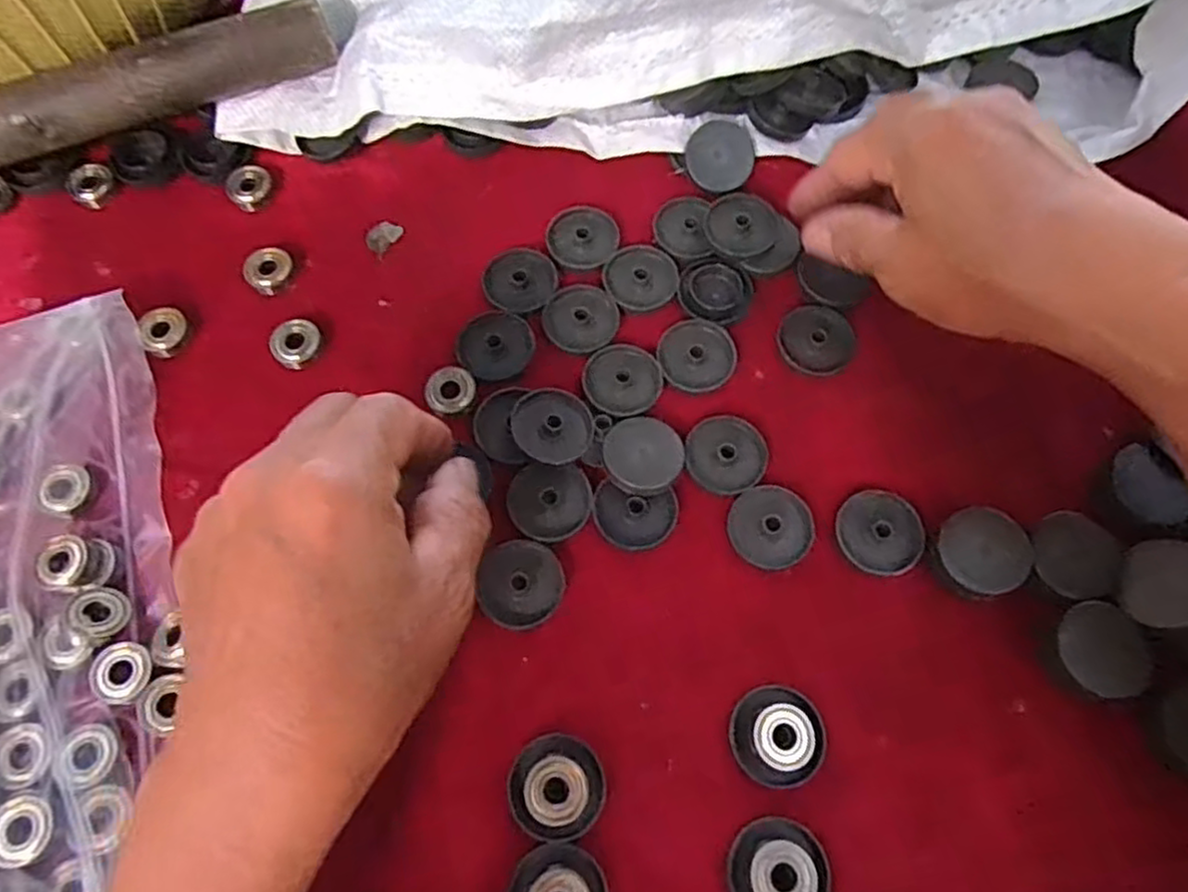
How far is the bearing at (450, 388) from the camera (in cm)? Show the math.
Opposite edges: (423, 391), (476, 391)
Physical size ≈ 2.3 cm
Size in the image = 476 − 423 = 53 px
Focal length ≈ 720 px
Depth = focal length × physical size / size in the image = 720 × 2.3 / 53 = 31.2 cm
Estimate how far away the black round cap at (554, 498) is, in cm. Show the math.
Opposite edges: (505, 503), (591, 503)
Physical size ≈ 3.4 cm
Size in the image = 591 − 505 = 86 px
Depth = focal length × physical size / size in the image = 720 × 3.4 / 86 = 28.5 cm
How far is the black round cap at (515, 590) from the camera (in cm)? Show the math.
Opposite edges: (520, 539), (520, 630)
Physical size ≈ 3.5 cm
Size in the image = 630 − 539 = 91 px
Depth = focal length × physical size / size in the image = 720 × 3.5 / 91 = 27.7 cm
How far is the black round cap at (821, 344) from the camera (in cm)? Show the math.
Opposite edges: (776, 339), (856, 339)
Physical size ≈ 3.5 cm
Size in the image = 856 − 776 = 80 px
Depth = focal length × physical size / size in the image = 720 × 3.5 / 80 = 31.5 cm
